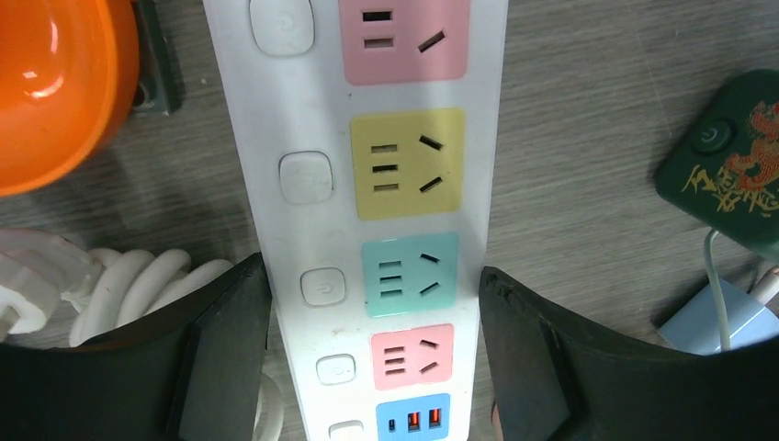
(1) How far does the teal socket at pixel column 410, row 274 sit to either side of the jaws (centimeters)? Use signs: + is right.
Solution: 1.0
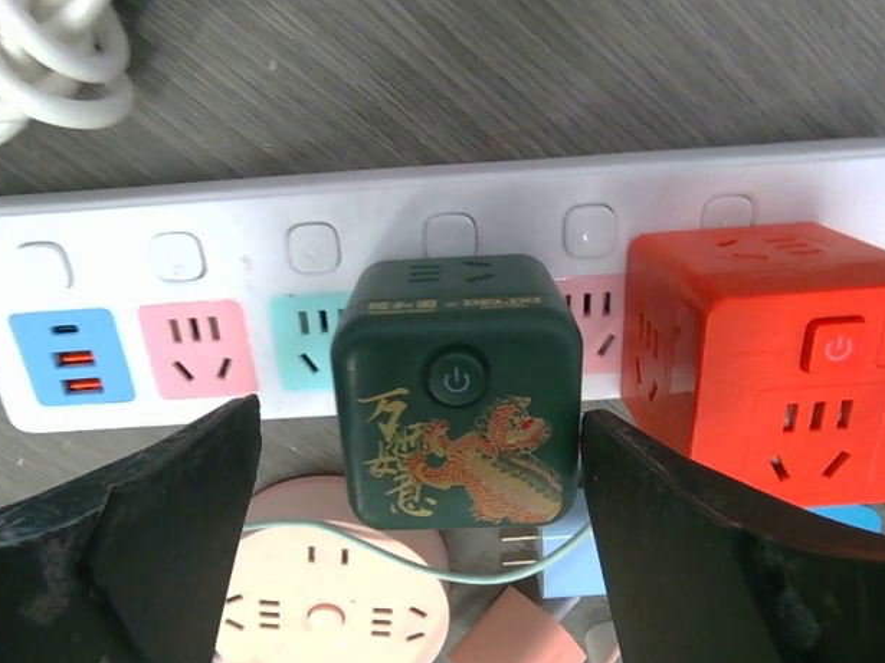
(2) How far does the long white plastic power strip at pixel column 681, row 179 sit to either side of the jaws (centimeters)? Positive means right.
Solution: 7.7
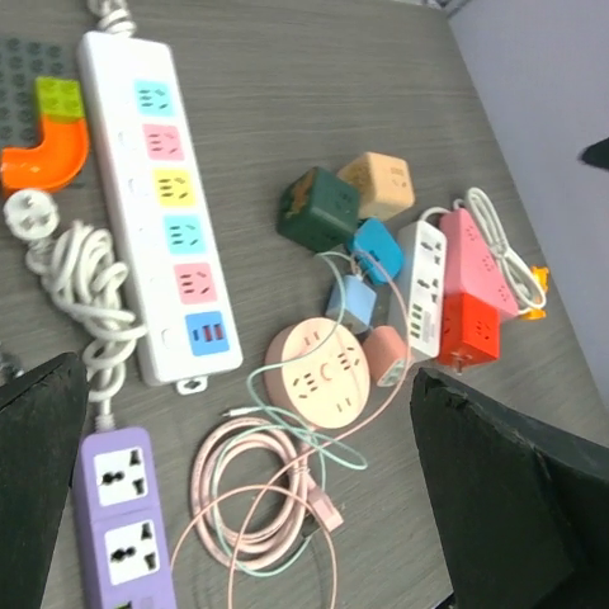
(3) How far does the white plug at pixel column 32, row 213 sit to either side of the jaws (centimeters)? Positive means right.
Solution: -15.3
